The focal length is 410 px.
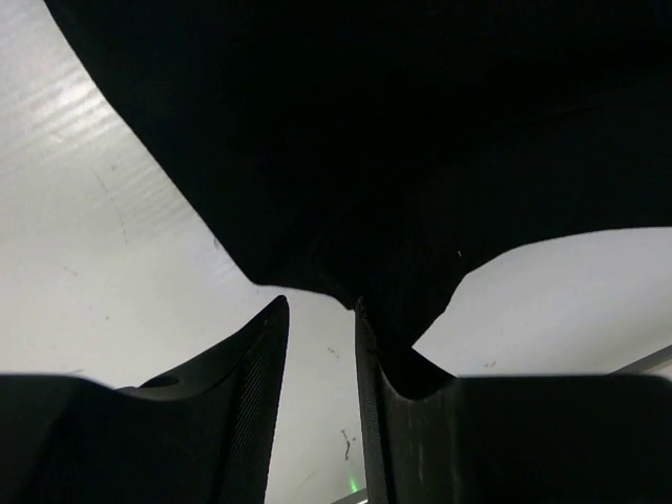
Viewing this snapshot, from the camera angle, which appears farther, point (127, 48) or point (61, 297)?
point (61, 297)

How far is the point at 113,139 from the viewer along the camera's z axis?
0.17 m

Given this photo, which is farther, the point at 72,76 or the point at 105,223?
the point at 105,223

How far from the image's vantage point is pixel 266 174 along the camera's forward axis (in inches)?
7.30

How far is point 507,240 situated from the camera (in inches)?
8.93

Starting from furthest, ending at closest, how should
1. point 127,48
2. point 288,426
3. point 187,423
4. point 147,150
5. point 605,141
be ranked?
point 288,426 > point 605,141 > point 147,150 > point 127,48 > point 187,423

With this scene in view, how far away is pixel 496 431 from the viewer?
0.103 feet

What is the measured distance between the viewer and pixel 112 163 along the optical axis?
172 millimetres

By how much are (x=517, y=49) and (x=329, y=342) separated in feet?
0.59

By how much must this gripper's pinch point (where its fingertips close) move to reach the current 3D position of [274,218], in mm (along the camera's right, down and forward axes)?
(-23, -34, 48)

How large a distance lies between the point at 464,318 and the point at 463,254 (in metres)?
0.06

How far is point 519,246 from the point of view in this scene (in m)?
0.23

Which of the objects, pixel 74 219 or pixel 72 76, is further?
pixel 74 219

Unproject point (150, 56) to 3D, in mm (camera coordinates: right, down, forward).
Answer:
(-69, -74, 152)

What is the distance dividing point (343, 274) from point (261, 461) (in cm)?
11.2

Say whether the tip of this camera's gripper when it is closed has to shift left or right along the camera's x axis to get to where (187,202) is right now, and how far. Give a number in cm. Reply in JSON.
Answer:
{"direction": "left", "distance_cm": 6.2}

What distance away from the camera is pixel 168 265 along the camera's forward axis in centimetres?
20.3

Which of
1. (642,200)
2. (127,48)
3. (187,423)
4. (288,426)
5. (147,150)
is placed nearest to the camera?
(187,423)

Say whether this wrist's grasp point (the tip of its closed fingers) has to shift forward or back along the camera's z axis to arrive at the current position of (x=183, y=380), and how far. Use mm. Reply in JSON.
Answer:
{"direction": "back", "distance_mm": 75}

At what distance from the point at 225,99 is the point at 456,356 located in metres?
0.22

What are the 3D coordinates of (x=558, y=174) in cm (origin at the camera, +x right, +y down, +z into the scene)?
(11.1, -4.1, 20.5)

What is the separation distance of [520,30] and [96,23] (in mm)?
163

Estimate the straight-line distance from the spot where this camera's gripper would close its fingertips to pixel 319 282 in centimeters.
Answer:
6.8

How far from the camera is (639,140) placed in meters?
0.20

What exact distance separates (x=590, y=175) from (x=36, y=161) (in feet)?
0.83

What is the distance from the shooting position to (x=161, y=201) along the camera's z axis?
0.606 feet

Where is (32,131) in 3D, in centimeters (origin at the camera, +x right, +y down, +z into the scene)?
(-11.9, -4.9, 16.0)
